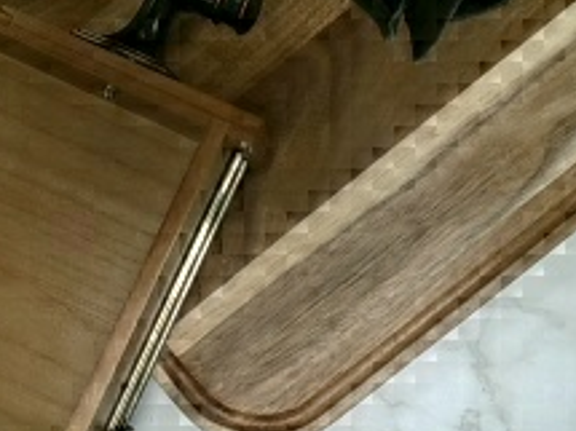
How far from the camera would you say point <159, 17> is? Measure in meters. 0.378 meters
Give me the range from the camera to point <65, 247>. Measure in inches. 16.5 inches
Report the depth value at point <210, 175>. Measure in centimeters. 33.5 centimeters
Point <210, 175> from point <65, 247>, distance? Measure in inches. 4.8 inches
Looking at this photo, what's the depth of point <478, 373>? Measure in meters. 0.440 meters
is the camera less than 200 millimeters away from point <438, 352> nope
